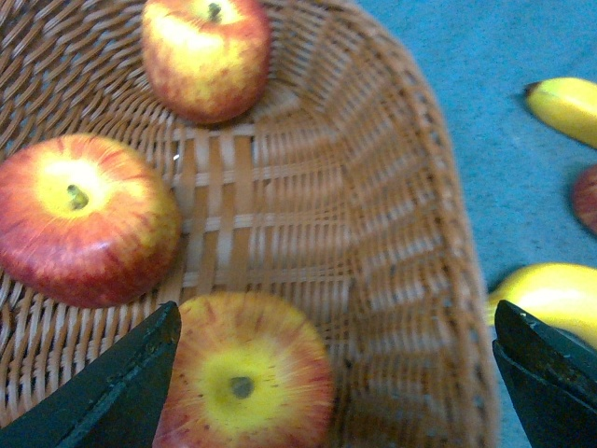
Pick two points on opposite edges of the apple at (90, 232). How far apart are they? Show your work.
True span ≈ 6.9 cm
Endpoints: (90, 134), (90, 306)
Apparent span = 306 - 134 = 172 px
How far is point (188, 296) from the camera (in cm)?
18.9
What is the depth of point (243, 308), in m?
0.128
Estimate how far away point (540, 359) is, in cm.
8.3
